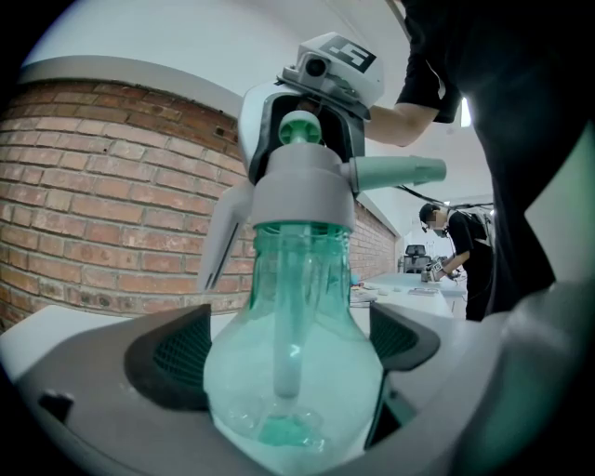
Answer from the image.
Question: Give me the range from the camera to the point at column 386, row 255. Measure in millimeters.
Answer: 1834 millimeters

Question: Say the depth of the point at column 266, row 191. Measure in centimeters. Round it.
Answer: 7 centimeters

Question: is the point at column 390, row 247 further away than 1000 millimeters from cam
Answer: Yes

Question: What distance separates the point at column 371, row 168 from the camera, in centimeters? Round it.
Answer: 7 centimeters

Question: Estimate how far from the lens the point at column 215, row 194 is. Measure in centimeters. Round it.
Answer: 40 centimeters

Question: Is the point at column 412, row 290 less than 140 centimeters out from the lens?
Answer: Yes

